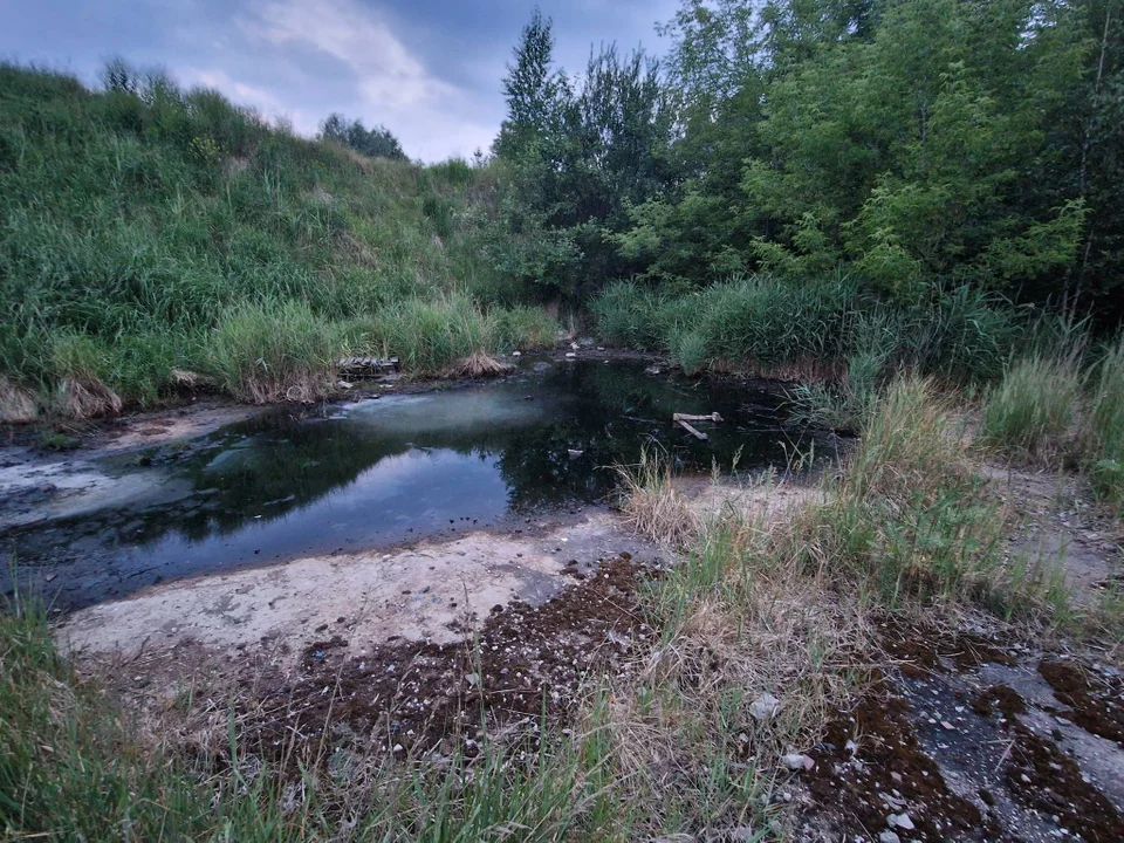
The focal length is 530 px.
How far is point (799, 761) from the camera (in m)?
1.91
